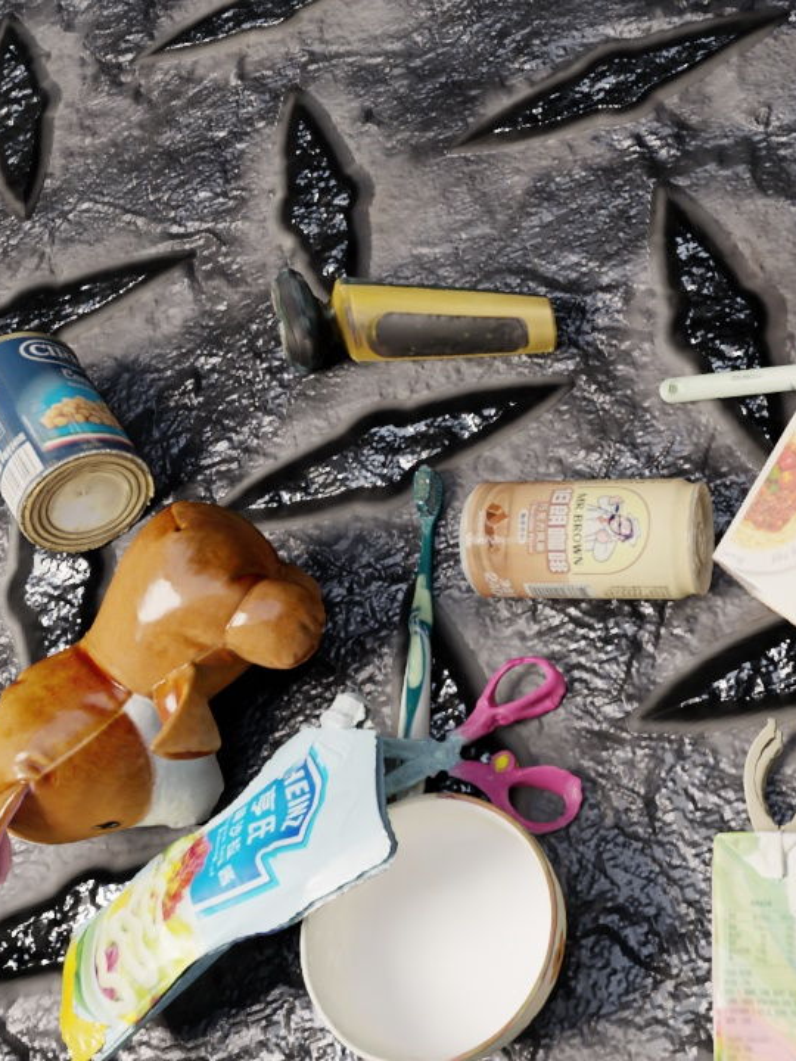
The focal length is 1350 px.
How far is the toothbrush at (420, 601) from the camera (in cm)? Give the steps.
Opposite edges: (429, 465), (412, 738)
Real span across the view ≈ 13.8 cm
Span in pixels = sqrt((429 - 412)^2 + (738 - 465)^2) = 274 px
Depth = focal length * real span / span in pixels = 1350 * 13.8 / 274 = 68.0 cm
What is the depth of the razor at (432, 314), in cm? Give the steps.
Opposite edges: (276, 315), (556, 346)
Real span across the view ≈ 15.7 cm
Span in pixels = sqrt((556 - 276)^2 + (346 - 315)^2) = 282 px
Depth = focal length * real span / span in pixels = 1350 * 15.7 / 282 = 75.2 cm
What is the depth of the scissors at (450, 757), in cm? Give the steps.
Opposite edges: (380, 780), (580, 780)
Real span across the view ≈ 9.5 cm
Span in pixels = 580 - 380 = 200 px
Depth = focal length * real span / span in pixels = 1350 * 9.5 / 200 = 64.1 cm
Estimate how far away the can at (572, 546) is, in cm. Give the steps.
Opposite edges: (459, 538), (714, 538)
Real span across the view ≈ 12.4 cm
Span in pixels = 714 - 459 = 255 px
Depth = focal length * real span / span in pixels = 1350 * 12.4 / 255 = 65.6 cm
